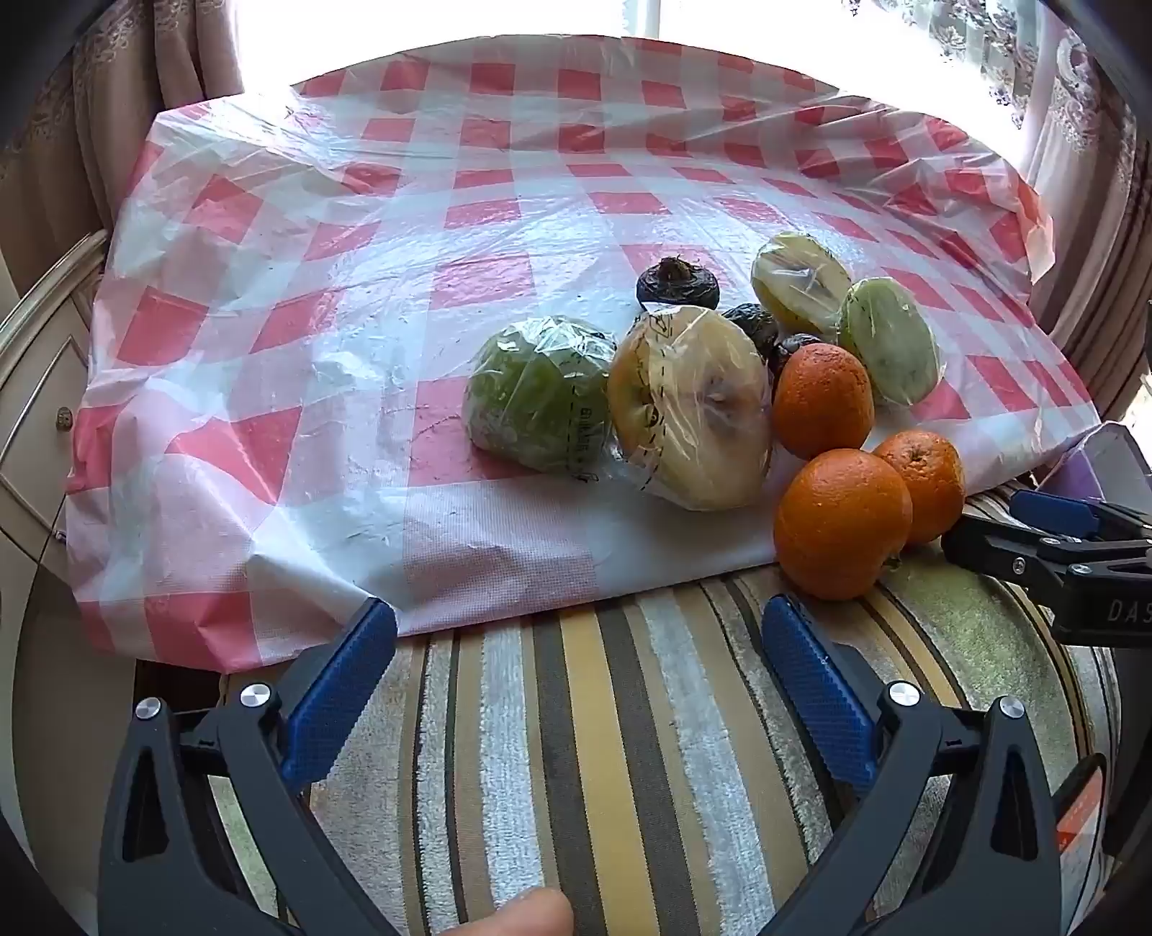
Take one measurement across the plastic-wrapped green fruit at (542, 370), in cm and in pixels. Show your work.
Actual size ≈ 5.0 cm
Edge pixels: (527, 465), (551, 317)
Size in pixels = sqrt((551 - 527)^2 + (465 - 317)^2) = 150 px
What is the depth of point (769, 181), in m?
0.394
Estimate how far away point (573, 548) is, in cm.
12.9
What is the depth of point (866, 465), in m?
0.105
